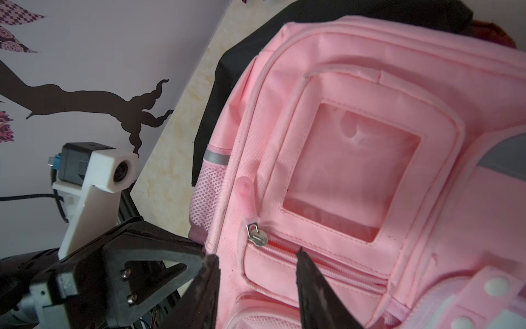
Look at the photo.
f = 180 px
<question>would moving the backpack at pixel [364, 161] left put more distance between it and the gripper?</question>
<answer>No.</answer>
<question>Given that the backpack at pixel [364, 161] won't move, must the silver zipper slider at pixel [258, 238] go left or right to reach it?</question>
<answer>Right.</answer>
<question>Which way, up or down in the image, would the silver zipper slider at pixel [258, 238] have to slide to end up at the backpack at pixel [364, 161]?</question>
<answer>Up.</answer>
